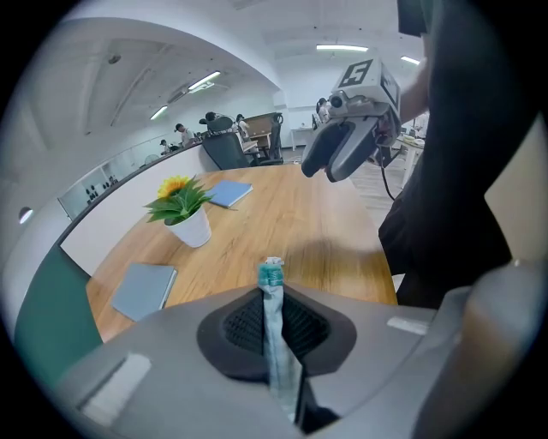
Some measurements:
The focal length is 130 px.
depth of the spot at (296, 155): 343.5 cm
closer to camera (the spot at (266, 122) vs the spot at (211, 140)): the spot at (211, 140)
the spot at (172, 290) z distance from camera: 22.5 cm
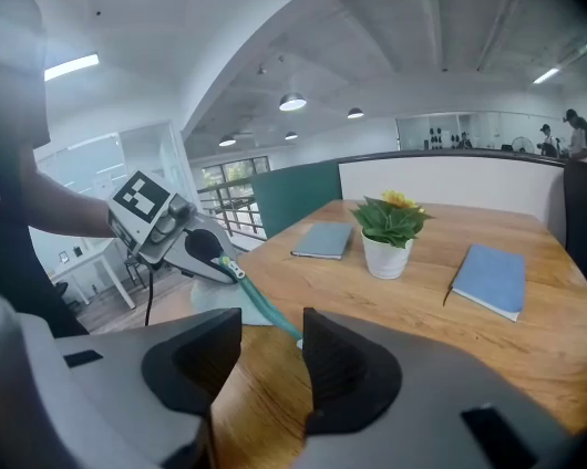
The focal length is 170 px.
depth of the spot at (378, 103): 407.9 cm
closer to camera (the spot at (307, 87) vs the spot at (289, 74)): the spot at (289, 74)
the spot at (222, 269) z distance from camera: 21.4 cm
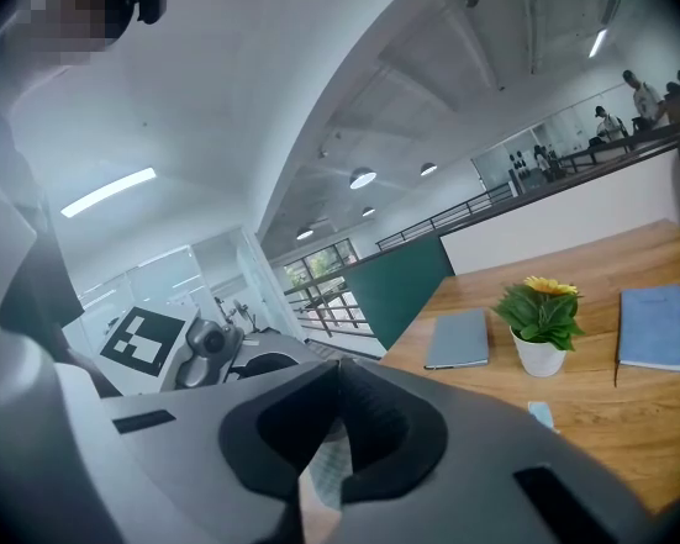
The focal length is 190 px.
depth of the spot at (347, 239): 581.6 cm
closer to camera (the spot at (203, 169) vs the spot at (379, 302)): the spot at (379, 302)
the spot at (182, 274) z distance from camera: 232.4 cm
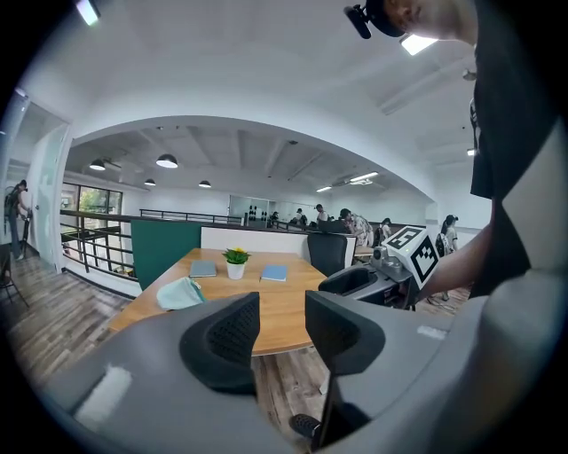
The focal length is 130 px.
depth of the spot at (181, 142): 318.4 cm
closer to camera (the spot at (272, 286) vs the spot at (336, 199)): the spot at (272, 286)
the spot at (290, 187) z distance from camera: 631.8 cm
